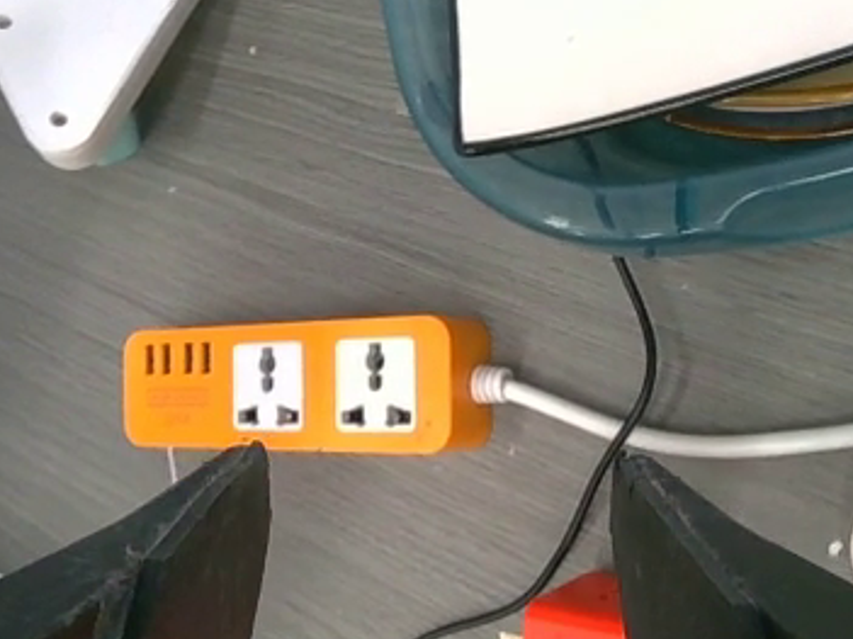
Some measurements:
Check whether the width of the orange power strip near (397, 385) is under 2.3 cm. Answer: no
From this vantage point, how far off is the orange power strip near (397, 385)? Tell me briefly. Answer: Looks like 33.8 cm.
